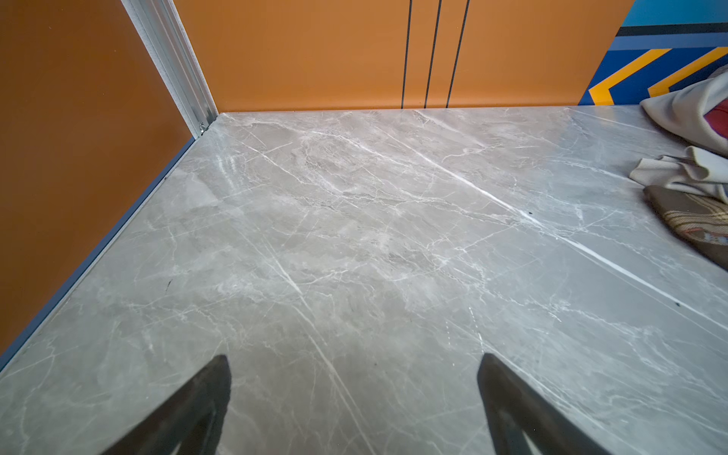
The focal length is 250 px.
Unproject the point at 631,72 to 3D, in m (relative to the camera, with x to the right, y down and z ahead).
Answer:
(0.404, -0.207, 0.372)

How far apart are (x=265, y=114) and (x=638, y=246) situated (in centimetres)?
45.2

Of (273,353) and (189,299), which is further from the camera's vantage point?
(189,299)

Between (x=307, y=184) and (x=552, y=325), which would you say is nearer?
(x=552, y=325)

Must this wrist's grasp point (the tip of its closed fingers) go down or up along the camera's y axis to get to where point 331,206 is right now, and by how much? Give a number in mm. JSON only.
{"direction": "up", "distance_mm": 67}

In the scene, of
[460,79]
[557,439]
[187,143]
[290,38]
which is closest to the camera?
[557,439]

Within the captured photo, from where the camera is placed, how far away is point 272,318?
0.184 meters

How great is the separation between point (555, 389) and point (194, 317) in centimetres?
24.1

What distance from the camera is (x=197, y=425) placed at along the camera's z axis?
7.4 cm

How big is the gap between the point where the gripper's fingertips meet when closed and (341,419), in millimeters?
72

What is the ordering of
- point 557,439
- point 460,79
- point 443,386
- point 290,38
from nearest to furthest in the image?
1. point 557,439
2. point 443,386
3. point 290,38
4. point 460,79

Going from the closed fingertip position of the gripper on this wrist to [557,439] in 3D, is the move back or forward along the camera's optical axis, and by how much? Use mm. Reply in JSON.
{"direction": "back", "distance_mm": 33}

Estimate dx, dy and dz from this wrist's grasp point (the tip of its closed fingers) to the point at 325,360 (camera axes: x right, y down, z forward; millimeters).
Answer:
(-19, 31, 69)

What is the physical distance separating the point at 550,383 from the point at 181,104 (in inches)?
21.22

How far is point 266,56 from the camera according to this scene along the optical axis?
1.268ft

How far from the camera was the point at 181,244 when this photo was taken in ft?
0.774

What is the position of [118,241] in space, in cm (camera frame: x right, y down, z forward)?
(-22.7, 1.6, 24.3)

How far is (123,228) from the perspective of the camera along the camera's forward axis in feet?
0.832

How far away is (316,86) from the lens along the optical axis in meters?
0.413

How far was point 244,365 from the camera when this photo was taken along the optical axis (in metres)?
0.164

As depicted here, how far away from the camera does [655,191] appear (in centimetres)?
23.3

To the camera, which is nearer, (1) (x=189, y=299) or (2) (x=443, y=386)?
(2) (x=443, y=386)

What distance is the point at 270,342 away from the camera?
17.2cm

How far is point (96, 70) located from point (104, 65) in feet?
0.042

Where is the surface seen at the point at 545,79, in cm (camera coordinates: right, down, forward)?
(28.8, -20.5, 38.6)

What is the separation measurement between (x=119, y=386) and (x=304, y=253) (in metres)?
0.141

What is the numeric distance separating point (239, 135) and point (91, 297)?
0.235 m
